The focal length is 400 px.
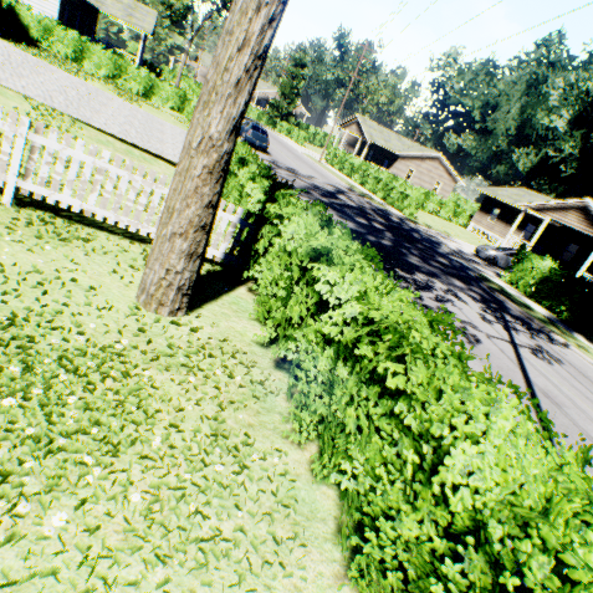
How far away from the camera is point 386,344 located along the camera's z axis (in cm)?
388

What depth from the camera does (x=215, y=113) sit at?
510 cm

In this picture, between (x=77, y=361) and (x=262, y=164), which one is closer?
(x=77, y=361)

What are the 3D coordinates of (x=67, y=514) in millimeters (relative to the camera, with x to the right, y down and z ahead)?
(-1796, 1717, 3209)

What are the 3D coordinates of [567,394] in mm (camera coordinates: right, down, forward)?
(7162, 2590, 10135)

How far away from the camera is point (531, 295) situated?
20708 millimetres

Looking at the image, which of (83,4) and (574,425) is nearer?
(574,425)

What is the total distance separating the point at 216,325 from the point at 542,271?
19918 mm

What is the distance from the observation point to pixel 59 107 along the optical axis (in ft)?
44.7

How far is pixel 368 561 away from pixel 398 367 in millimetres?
1677

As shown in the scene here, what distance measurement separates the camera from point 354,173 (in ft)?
131

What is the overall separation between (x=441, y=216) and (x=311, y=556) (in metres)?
45.7

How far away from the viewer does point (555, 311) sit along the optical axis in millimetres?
19563

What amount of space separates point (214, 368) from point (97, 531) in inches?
100.0

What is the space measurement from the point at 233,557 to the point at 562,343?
15973 mm

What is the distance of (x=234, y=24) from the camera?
4791 mm

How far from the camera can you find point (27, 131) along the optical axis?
6417 mm

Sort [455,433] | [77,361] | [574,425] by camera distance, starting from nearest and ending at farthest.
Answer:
[455,433] → [77,361] → [574,425]

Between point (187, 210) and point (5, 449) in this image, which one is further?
point (187, 210)

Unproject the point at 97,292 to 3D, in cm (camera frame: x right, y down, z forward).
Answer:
(-291, -5, 599)

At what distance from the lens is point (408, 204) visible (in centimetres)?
3178

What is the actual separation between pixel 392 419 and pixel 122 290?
15.4 feet

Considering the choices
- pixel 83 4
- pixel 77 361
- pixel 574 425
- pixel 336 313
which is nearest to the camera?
pixel 336 313
